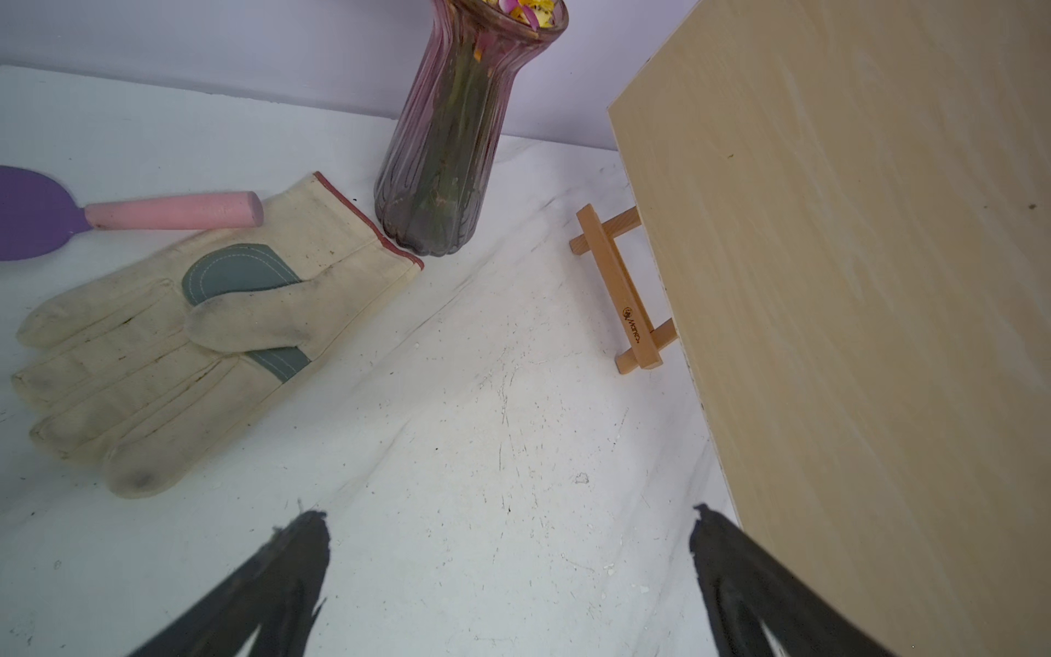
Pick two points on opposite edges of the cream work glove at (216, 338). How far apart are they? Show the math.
True span ≈ 13.3 cm
Edge pixels: (152, 254), (267, 403)
Span in the image = √((267 - 152)² + (403 - 254)²) = 188 px
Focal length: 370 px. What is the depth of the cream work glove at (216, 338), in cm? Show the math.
Depth = focal length × true span / span in the image = 370 × 13.3 / 188 = 26.2 cm
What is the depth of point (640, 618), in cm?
30.6
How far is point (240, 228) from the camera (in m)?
0.28
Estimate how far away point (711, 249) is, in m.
0.29
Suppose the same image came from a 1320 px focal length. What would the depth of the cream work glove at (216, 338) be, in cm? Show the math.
Depth = focal length × true span / span in the image = 1320 × 13.3 / 188 = 93.4 cm
